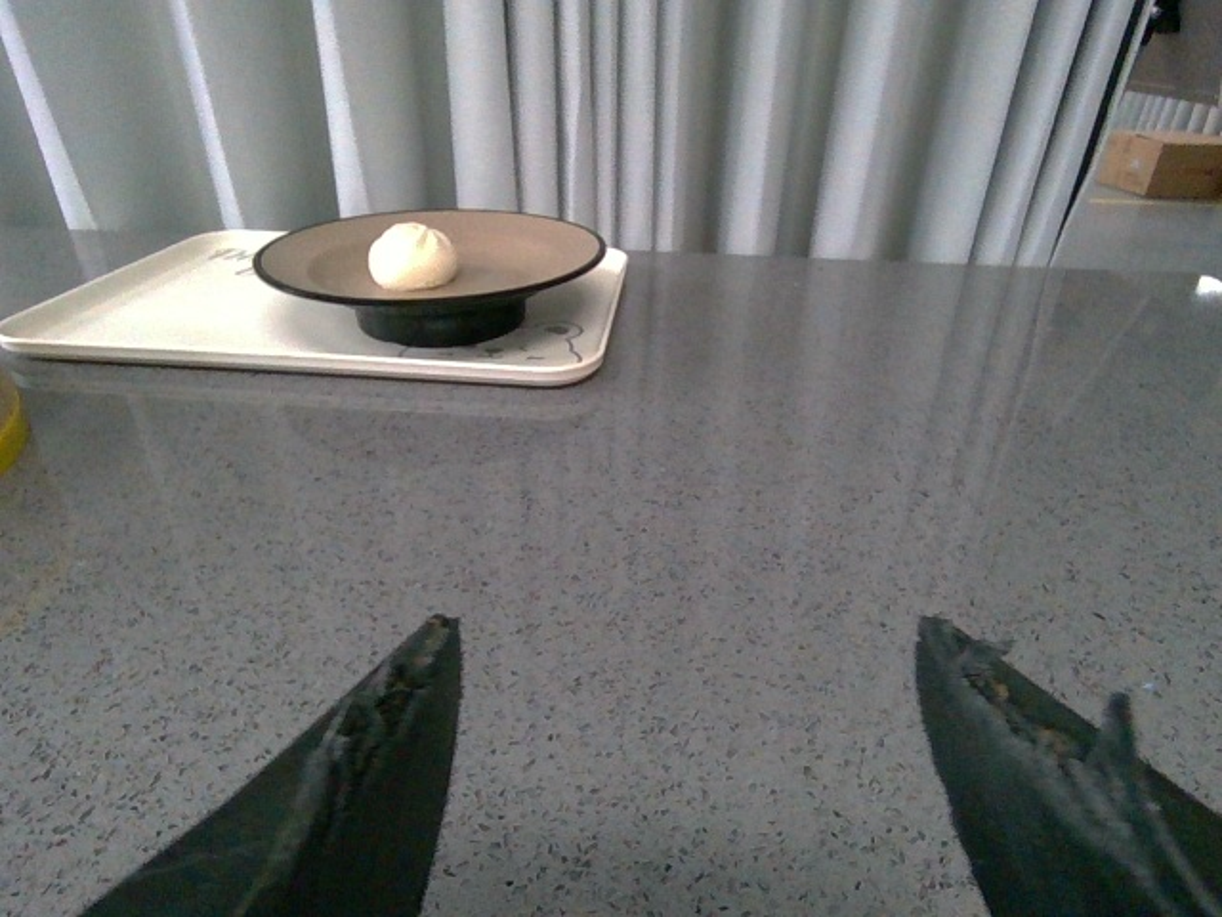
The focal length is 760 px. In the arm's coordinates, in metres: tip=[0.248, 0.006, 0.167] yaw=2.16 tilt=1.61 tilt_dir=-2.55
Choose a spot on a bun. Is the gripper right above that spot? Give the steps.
Bun: pixel (415, 255)
Where the gripper would land: below the image
Offset right in the image ≈ -0.140 m
Offset up in the image ≈ 0.424 m
Image right, in the arm's axes = (cos(yaw), sin(yaw)) = (cos(2.16), sin(2.16)) = (-0.556, 0.831)
Image up, in the arm's axes = (-sin(yaw), cos(yaw)) = (-0.831, -0.556)
Move = offset right × image right + offset up × image up = -0.140 × (-0.556, 0.831) + 0.424 × (-0.831, -0.556) = (-0.275, -0.352) m
Target = tip + move = (0.248, 0.006) + (-0.275, -0.352) = (-0.027, -0.346) m
Length of the move = √((-0.275)² + (-0.352)²) = 0.447 m
Lined up (within 0.02 m)? 0.447 ≥ 0.02, so no
